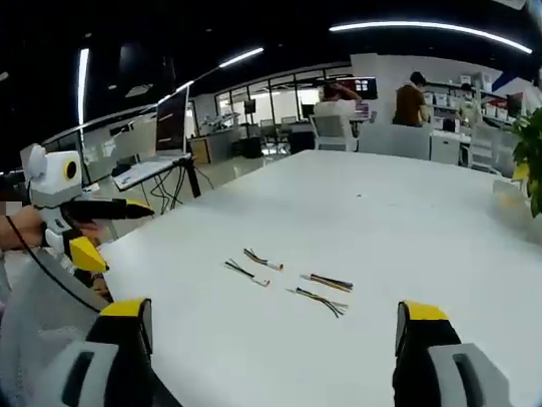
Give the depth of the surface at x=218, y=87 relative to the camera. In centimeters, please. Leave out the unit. 577.0
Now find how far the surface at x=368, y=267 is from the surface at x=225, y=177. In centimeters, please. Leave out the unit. 347.8
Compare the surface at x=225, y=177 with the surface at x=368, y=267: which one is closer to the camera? surface at x=368, y=267
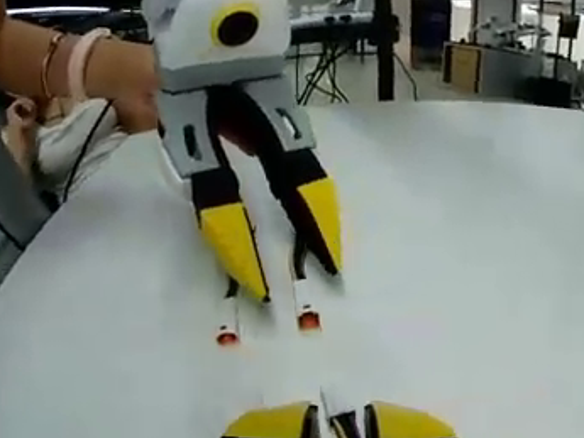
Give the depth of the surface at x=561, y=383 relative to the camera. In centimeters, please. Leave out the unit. 11.0
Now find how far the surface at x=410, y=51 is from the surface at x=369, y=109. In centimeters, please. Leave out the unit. 559.0
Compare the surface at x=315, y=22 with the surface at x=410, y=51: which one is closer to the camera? surface at x=315, y=22
